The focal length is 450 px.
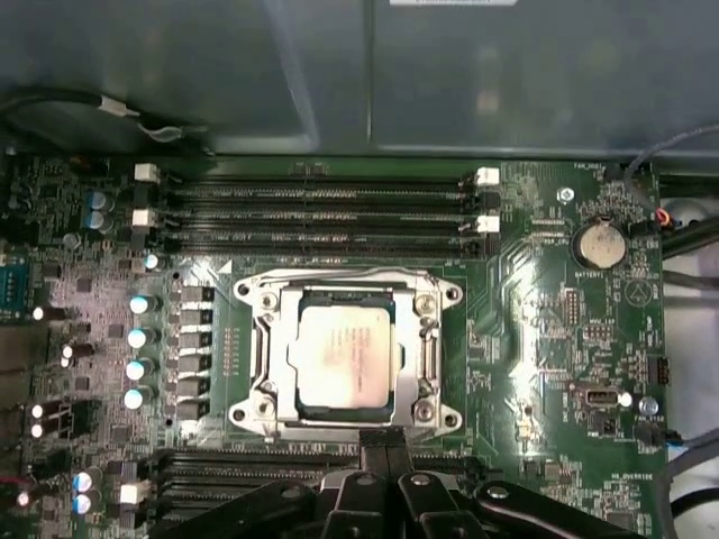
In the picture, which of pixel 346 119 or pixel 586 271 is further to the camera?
pixel 586 271

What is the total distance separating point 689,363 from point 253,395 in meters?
0.205

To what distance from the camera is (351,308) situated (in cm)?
19.3

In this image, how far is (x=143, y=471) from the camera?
18.2 cm

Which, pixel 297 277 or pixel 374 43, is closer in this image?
pixel 374 43

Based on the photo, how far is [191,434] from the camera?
0.650 ft

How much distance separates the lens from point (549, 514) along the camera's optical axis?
98mm

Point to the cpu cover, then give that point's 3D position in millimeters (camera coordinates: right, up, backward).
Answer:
(342, 283), at (-7, -4, -199)

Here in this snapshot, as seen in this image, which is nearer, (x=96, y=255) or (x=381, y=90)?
(x=381, y=90)

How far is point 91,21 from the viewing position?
0.118 m

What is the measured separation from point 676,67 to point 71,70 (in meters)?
0.188

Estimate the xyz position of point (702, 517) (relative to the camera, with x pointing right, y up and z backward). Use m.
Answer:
(0.160, -0.112, -0.204)

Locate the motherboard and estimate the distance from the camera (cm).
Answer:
[540,337], 19.9 cm

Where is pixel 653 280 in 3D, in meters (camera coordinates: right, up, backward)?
(0.135, -0.003, -0.201)

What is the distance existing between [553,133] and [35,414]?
24.7 centimetres

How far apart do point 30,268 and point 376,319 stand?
0.531ft

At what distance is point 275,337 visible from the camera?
0.639 ft

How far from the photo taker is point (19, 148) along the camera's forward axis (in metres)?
0.200

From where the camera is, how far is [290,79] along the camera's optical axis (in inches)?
5.66
